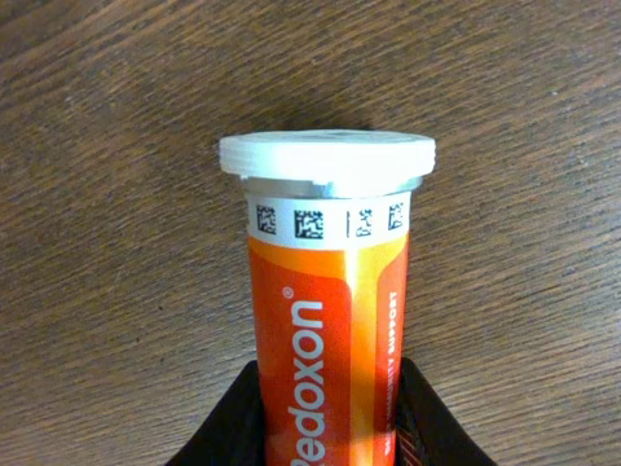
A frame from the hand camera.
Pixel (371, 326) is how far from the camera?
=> Approx. 2.6 inches
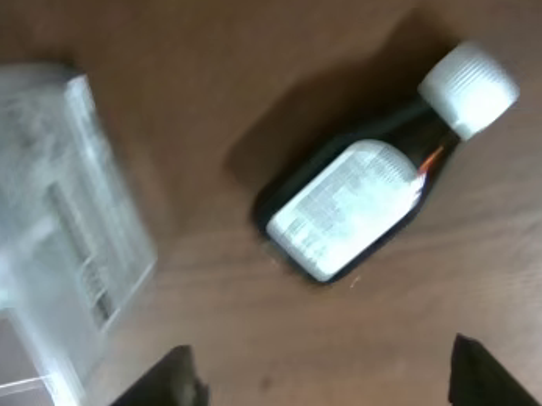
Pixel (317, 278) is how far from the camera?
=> Approx. 8.4 inches
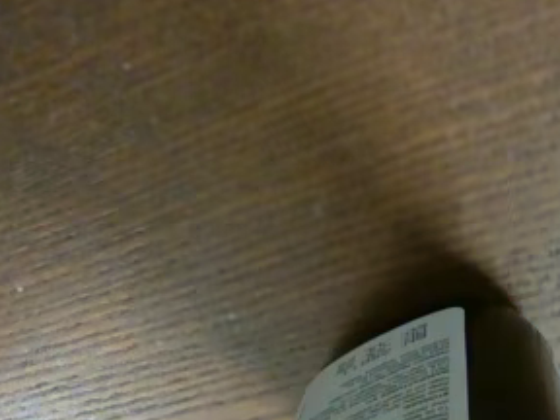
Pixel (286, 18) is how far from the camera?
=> Approx. 4.6 inches
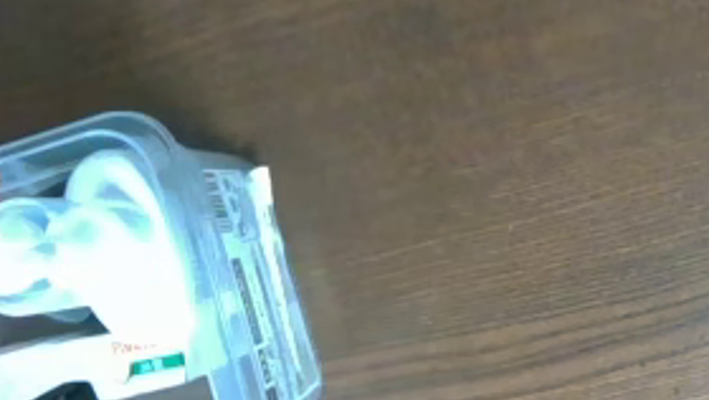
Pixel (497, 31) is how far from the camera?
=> Approx. 13.1 inches
